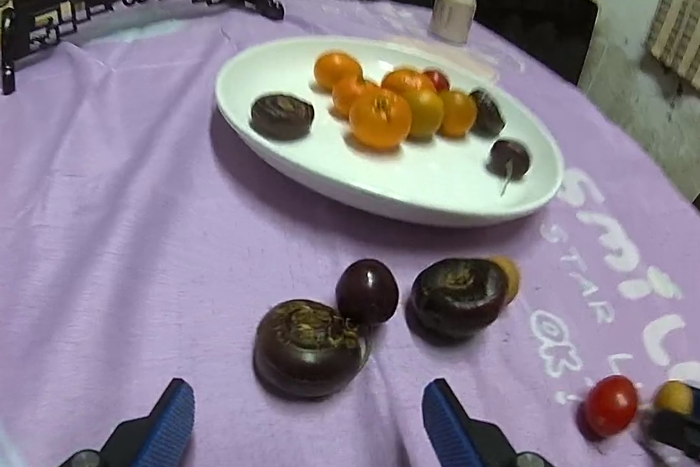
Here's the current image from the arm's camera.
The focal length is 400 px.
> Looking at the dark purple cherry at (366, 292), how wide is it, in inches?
1.0 in, roughly.
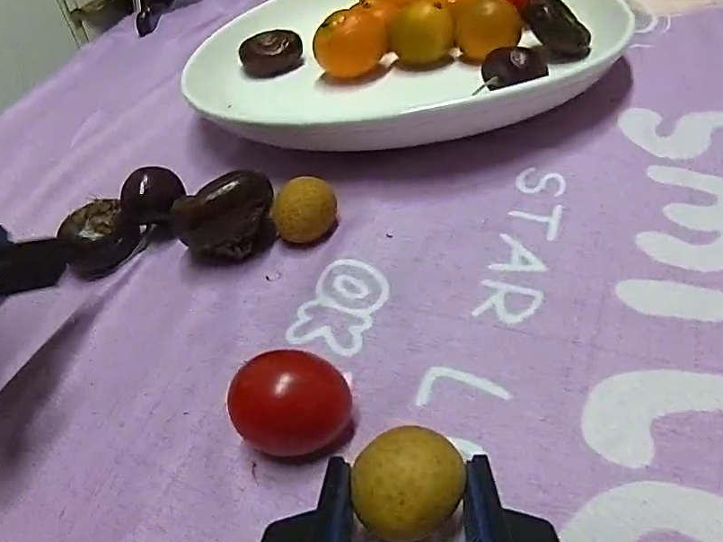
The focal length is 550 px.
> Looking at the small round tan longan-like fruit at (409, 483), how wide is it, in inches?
1.0 in, roughly.
